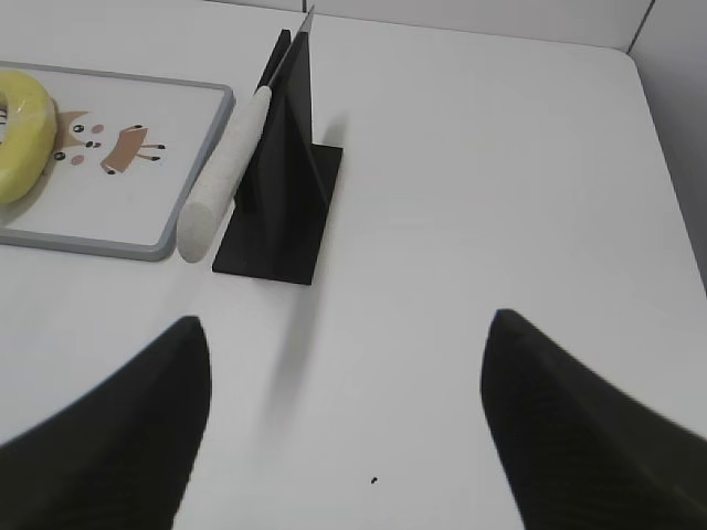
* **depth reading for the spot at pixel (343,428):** 348 millimeters
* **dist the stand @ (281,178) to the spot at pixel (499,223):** 191 millimeters
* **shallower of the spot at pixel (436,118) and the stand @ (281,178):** the stand @ (281,178)
